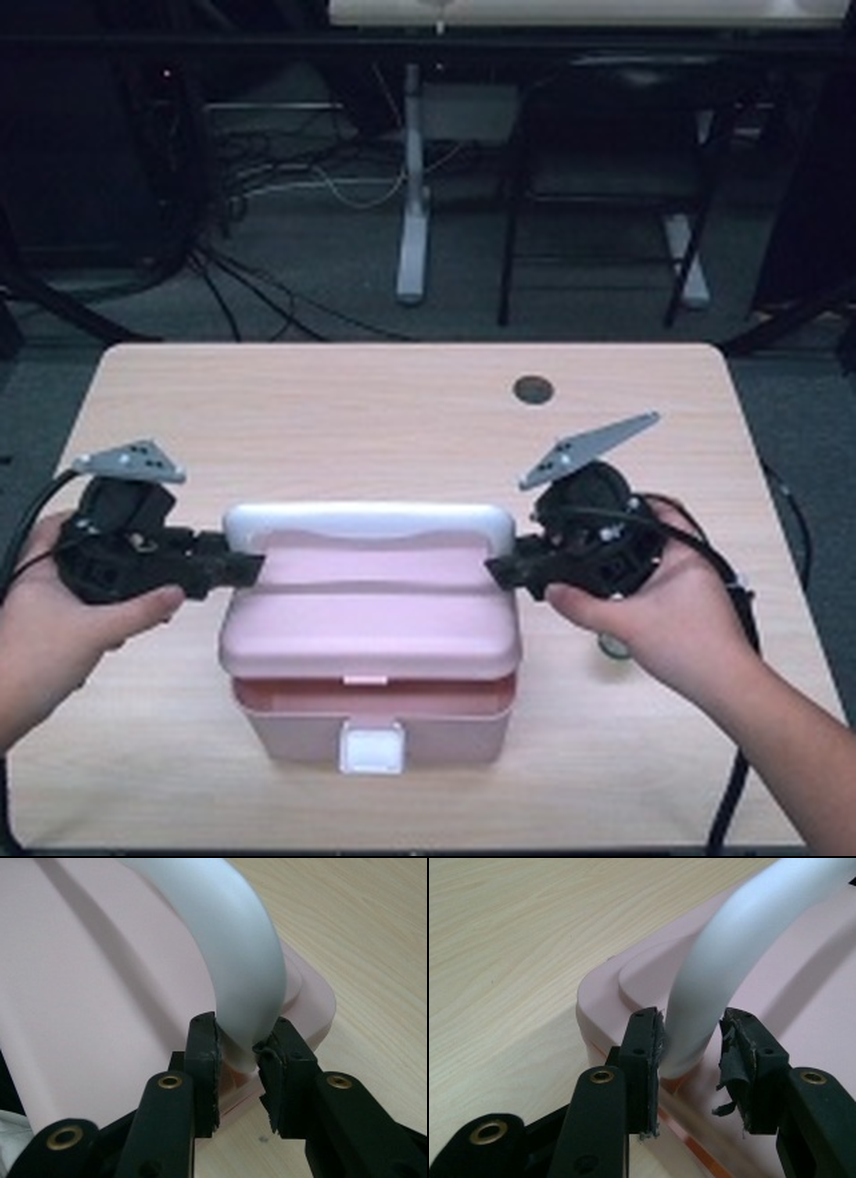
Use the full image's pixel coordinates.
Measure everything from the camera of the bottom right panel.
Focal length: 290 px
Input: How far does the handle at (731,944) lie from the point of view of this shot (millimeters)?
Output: 70 mm
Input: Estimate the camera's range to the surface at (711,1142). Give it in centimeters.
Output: 10.3 cm
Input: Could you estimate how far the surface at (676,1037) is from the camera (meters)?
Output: 0.092 m
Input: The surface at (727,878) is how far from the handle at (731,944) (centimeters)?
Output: 44.3 cm
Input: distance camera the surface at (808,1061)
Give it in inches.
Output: 5.4 in
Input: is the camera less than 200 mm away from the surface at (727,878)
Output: no
